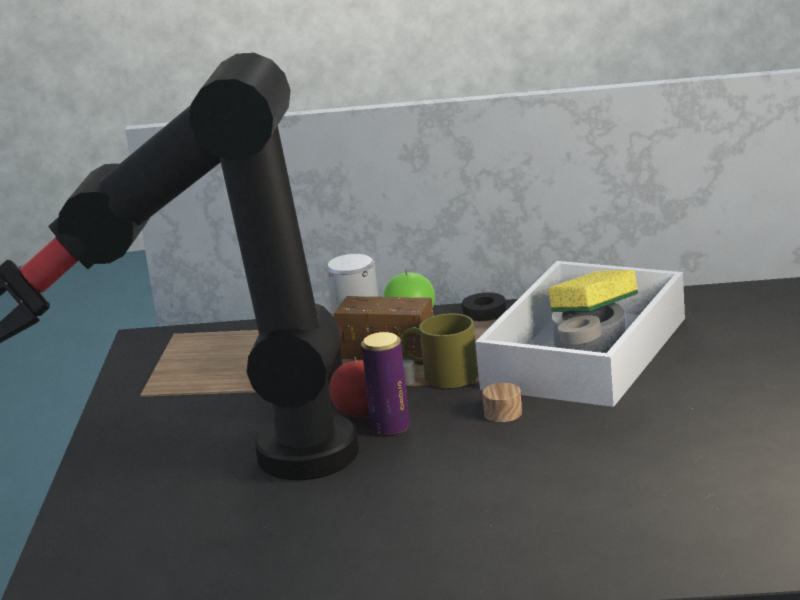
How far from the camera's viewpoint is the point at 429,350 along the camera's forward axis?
2.62 meters

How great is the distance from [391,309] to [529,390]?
0.26 m

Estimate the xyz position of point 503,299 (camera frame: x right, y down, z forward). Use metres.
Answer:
(0.159, -0.001, 2.852)

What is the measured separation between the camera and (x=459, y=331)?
267.0 cm

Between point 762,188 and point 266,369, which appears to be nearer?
point 266,369

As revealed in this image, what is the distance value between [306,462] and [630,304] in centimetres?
63.7

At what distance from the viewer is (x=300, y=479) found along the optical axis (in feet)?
7.96

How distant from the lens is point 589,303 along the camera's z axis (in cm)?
264.1

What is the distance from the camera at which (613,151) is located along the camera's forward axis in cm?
315.1

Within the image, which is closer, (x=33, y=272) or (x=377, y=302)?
(x=33, y=272)

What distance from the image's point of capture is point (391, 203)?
3.20 meters

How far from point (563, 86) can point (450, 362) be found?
2.79 metres

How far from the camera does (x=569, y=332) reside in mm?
2597

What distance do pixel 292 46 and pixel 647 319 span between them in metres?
2.72

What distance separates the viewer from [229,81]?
7.311 ft

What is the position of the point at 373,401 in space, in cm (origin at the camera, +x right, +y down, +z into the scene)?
(-3.6, 13.6, 250.1)

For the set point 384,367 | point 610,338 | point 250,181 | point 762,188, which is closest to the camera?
point 250,181
